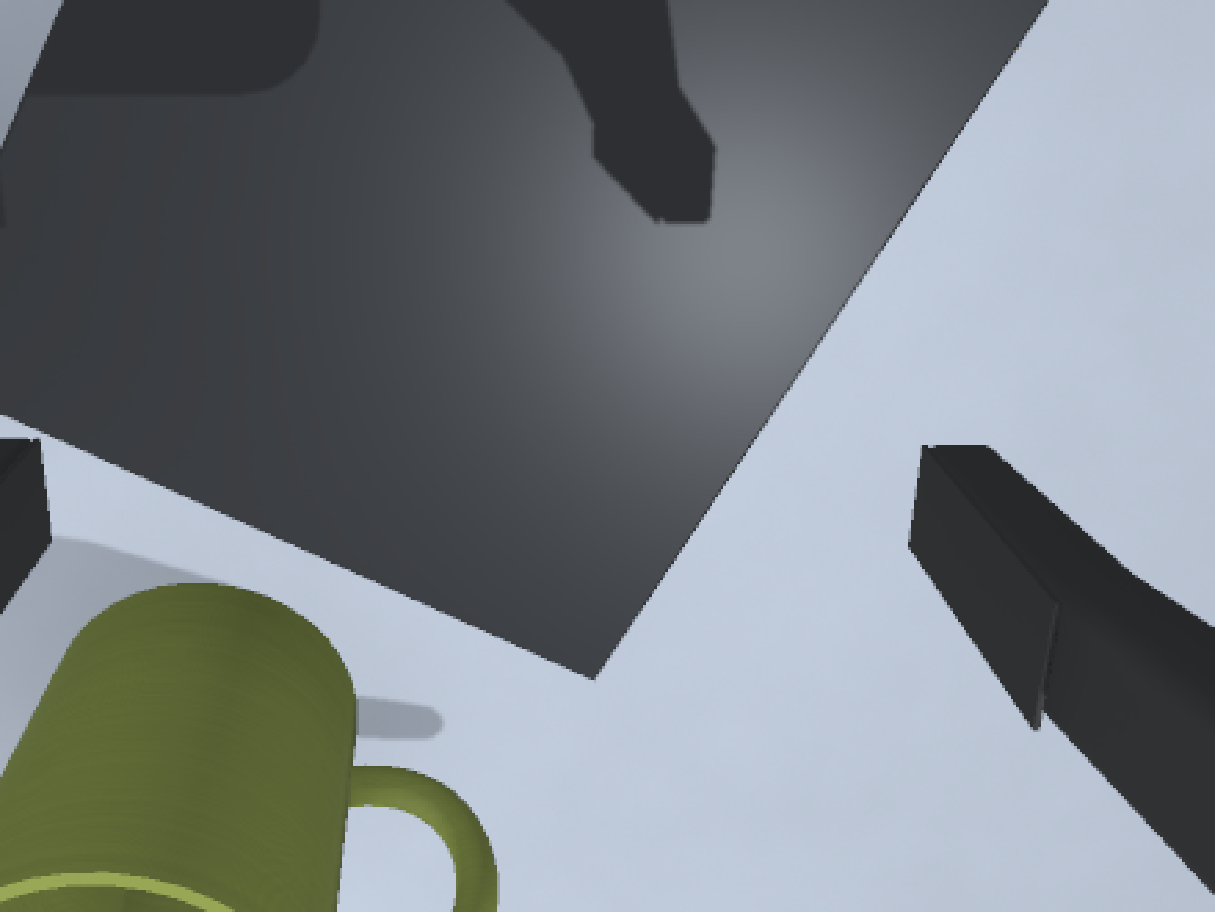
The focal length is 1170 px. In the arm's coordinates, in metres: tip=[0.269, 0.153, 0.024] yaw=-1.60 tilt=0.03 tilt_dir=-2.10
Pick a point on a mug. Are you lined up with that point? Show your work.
Mug: pixel (191, 802)
Where the gripper would land: (472, 302)
Error right in the image ≈ -0.055 m
Error up in the image ≈ -0.109 m
Image right, in the arm's axes = (cos(yaw), sin(yaw)) = (cos(-1.60), sin(-1.60)) = (-0.029, -1.000)
Image up, in the arm's axes = (-sin(yaw), cos(yaw)) = (1.000, -0.029)
Move = error right * image right + error up * image up = -0.055 * (-0.029, -1.000) + (-0.109) * (1.000, -0.029) = (-0.107, 0.058) m
Goal = tip + move = (0.269, 0.153) + (-0.107, 0.058) = (0.162, 0.211) m
Length of the move = sqrt((-0.107)^2 + 0.058^2) = 0.122 m
Lined up (within 0.02 m)? 0.122 >= 0.02, so no
